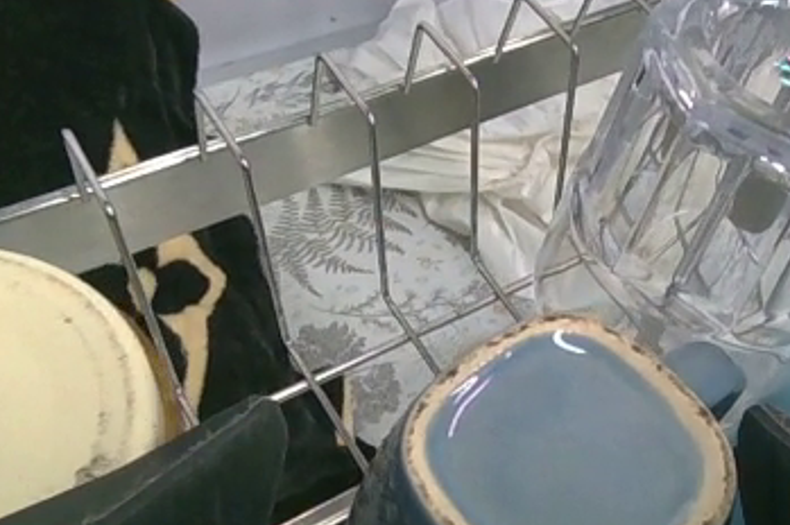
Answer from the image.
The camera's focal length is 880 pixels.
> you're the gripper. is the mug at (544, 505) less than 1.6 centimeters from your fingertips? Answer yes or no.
No.
